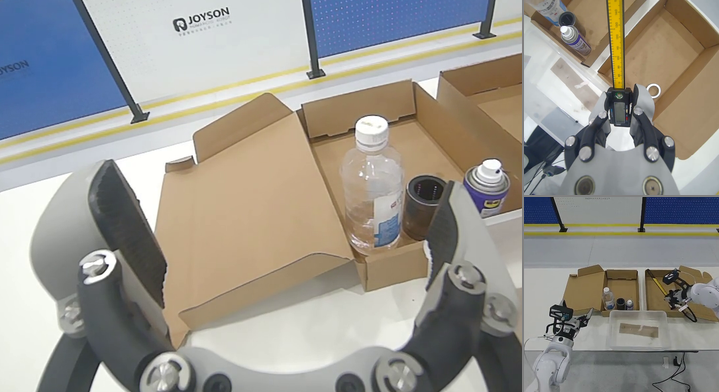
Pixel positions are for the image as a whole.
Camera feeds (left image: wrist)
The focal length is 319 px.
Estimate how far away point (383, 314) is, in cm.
34.2
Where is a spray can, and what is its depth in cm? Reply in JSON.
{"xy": [486, 188], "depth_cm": 32.3}
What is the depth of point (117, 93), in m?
2.427
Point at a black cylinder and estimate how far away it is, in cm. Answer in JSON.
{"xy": [422, 215], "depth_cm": 36.6}
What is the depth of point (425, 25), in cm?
248.9
